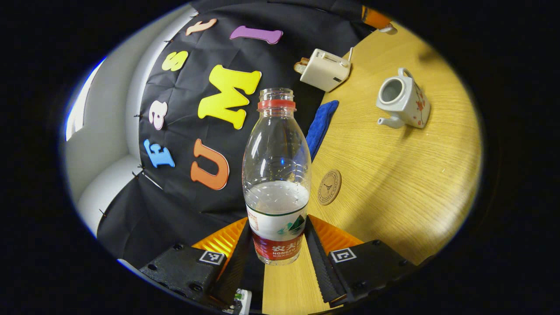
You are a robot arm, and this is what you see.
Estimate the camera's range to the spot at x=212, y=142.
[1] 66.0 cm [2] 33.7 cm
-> [1] 66.0 cm
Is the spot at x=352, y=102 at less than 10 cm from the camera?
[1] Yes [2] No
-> [2] No
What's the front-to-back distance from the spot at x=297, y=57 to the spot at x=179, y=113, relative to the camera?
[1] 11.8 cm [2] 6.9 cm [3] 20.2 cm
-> [1] 11.8 cm
